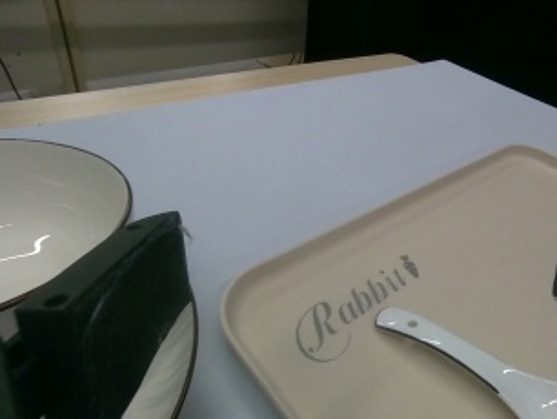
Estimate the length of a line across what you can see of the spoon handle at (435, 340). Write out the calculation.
True size ≈ 6.6 cm
Endpoints: (382, 311), (501, 377)
Size in pixels = √((501 - 382)² + (377 - 311)²) = 136 px
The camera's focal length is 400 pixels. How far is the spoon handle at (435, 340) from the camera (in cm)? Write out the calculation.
Depth = focal length × true size / size in pixels = 400 × 6.6 / 136 = 19.4 cm
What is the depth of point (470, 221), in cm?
31.2
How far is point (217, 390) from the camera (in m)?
0.178
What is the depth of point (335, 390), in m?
0.185
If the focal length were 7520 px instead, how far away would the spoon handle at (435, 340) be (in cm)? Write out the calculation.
Depth = focal length × true size / size in pixels = 7520 × 6.6 / 136 = 364.9 cm
